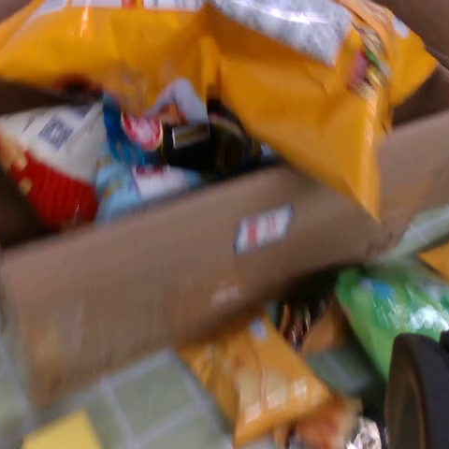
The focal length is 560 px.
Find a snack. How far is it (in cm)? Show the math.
Position in the image: (260, 383)
Edge pixels: (229, 332), (284, 422)
Apparent size = sqrt((284 - 229)**2 + (422 - 332)**2) = 105 px
Physical size ~ 6.8 cm
Depth = focal length * physical size / apparent size = 560 * 6.8 / 105 = 36.3 cm
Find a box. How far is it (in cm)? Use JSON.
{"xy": [96, 296], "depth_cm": 29.3}
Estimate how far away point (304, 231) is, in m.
0.354
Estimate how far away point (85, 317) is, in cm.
30.4
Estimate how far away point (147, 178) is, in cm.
32.3
